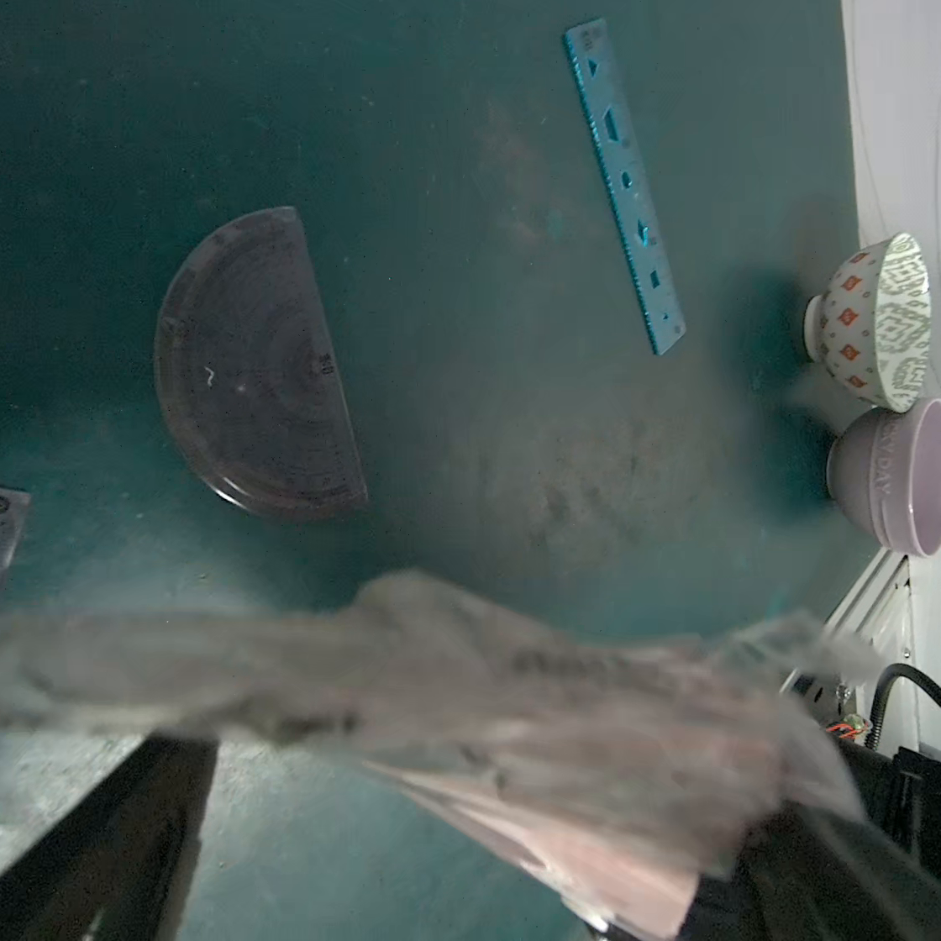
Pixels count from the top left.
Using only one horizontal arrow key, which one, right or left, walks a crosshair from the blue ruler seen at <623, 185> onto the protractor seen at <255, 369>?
left
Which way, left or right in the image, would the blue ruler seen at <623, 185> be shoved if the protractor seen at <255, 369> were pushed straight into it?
right
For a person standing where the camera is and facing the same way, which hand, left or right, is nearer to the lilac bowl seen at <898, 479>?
right
